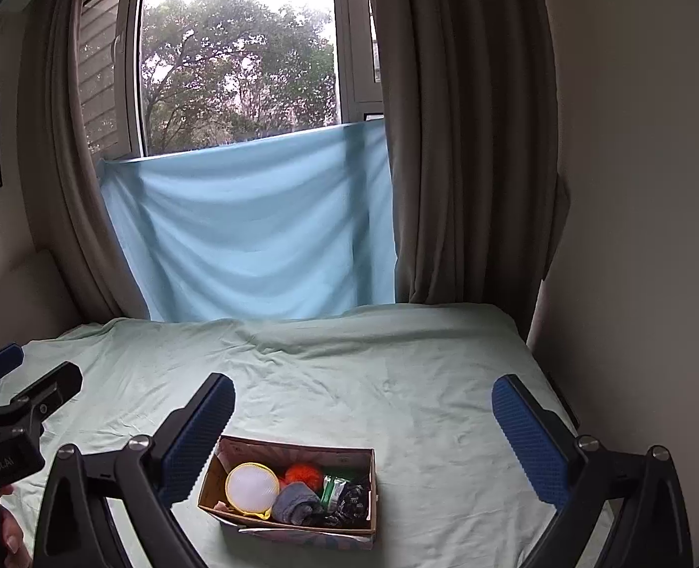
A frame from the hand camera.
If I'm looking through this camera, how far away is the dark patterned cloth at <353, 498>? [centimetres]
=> Around 41.0 centimetres.
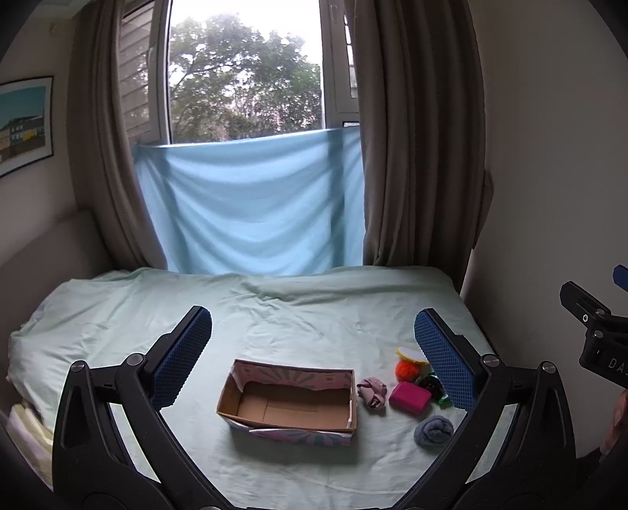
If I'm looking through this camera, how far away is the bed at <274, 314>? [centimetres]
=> Around 85.6 centimetres.
